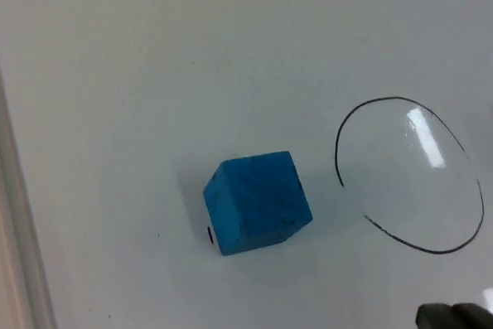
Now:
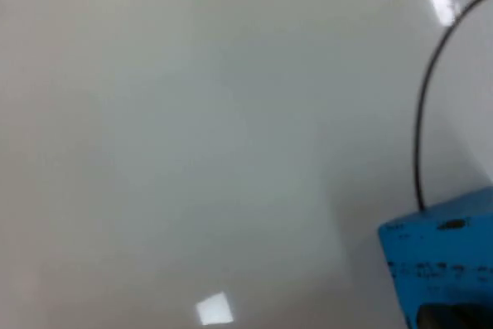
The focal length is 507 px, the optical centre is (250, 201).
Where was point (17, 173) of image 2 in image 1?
[203, 144]
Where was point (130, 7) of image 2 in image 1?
[238, 101]
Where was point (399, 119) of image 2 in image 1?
[333, 147]
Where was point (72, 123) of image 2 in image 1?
[219, 132]
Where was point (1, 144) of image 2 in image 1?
[199, 135]
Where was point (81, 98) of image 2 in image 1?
[222, 126]
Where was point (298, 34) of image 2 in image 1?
[295, 114]
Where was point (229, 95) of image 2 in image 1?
[269, 131]
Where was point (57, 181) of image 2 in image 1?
[214, 148]
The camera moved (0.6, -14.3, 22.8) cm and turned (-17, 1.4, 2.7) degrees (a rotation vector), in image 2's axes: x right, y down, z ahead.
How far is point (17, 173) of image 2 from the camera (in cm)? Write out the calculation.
In image 1: (203, 144)
Lens distortion: small
With the camera's turn undone = (203, 144) rotated by (17, -1.4, -2.7) degrees = (179, -16)
Parallax in y = -16 - 173 = -189 px
Pixels from centre = -16 - 201 = -217 px
Depth = (focal length * move down - pixels from centre * move ahead) / parallax = (507 * (-14.3) - (-217) * 22.8) / (-189) = (-7250.1 - (-4947.6)) / (-189) = -2302.5 / (-189) = 12.2 cm
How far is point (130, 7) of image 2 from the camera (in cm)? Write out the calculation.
In image 1: (238, 101)
Lens distortion: small
With the camera's turn undone = (238, 101) rotated by (17, -1.4, -2.7) degrees = (214, -69)
Parallax in x = 214 - 130 = 84 px
Pixels from centre = 214 - 250 = -36 px
Depth = (focal length * move right - pixels from centre * move ahead) / parallax = (507 * 0.6 - (-36) * 22.8) / 84 = (304.2 - (-820.8)) / 84 = 1125 / 84 = 13.4 cm
